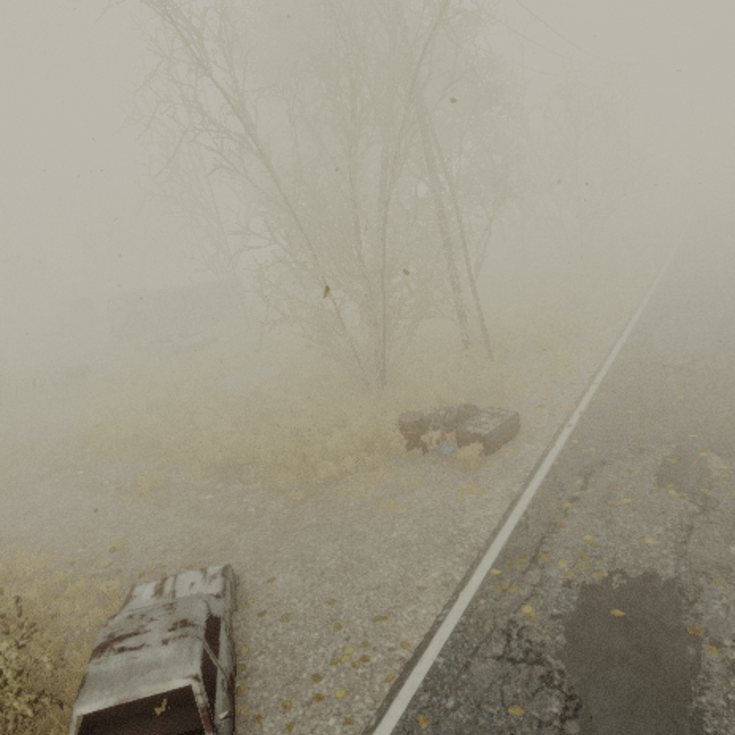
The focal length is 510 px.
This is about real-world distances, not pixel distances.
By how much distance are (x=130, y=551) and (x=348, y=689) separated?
5.82 m

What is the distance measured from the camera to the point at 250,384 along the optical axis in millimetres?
18771

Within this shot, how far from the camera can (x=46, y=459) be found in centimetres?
1504

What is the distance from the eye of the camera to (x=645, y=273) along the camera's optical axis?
2408cm

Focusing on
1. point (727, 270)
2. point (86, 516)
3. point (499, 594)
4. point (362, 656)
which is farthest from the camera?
point (727, 270)

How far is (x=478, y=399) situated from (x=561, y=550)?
20.9ft

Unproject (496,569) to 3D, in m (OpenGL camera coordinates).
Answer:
(1.85, -2.96, -7.64)

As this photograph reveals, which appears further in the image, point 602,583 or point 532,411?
point 532,411

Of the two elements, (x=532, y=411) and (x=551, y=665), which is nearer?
(x=551, y=665)

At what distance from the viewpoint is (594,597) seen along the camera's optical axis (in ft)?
22.4

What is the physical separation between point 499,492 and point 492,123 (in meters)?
17.7

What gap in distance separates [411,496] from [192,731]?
5467 mm

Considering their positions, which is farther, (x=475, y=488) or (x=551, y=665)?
(x=475, y=488)

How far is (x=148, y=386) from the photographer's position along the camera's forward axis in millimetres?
19828

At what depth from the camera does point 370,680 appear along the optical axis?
6.33 metres

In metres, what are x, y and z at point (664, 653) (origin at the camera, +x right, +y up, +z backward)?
(3.27, -3.18, -5.95)

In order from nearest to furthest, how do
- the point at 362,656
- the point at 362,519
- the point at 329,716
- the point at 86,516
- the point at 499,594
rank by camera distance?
the point at 329,716
the point at 362,656
the point at 499,594
the point at 362,519
the point at 86,516

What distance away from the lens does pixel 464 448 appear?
411 inches

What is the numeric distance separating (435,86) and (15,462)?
72.1 feet

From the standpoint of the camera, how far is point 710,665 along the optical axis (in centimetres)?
574

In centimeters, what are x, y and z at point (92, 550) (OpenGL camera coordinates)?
(-572, -380, -1015)

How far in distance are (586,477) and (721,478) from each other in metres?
1.96

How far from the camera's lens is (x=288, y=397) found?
15.2m
